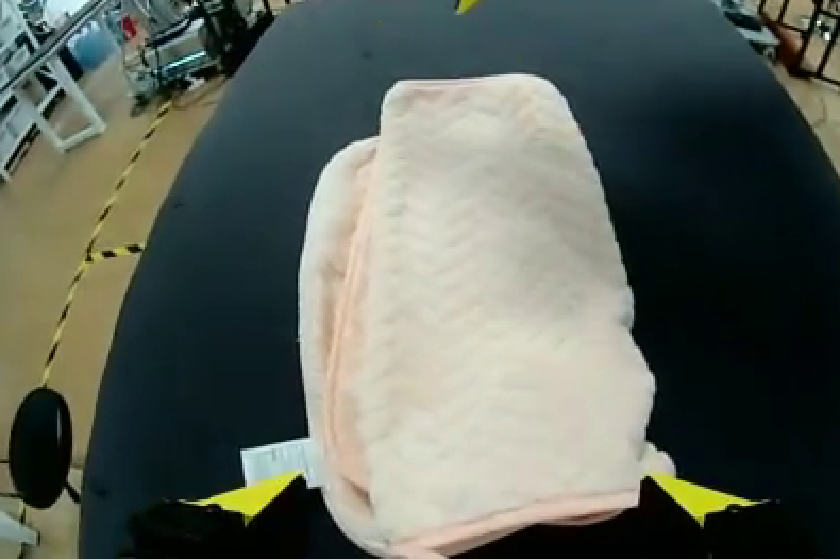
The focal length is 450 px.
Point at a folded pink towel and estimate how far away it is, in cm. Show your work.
Position in the image: (481, 317)
Edge pixels: (303, 373), (630, 289)
Apparent span = √((630 - 303)² + (373 - 289)²) = 338 px
True span ≈ 19.7 cm
Distance = focal length × true span / apparent span = 450 × 19.7 / 338 = 26.2 cm
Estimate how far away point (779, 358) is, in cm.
24.7
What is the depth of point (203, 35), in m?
1.585
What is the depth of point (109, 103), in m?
1.937
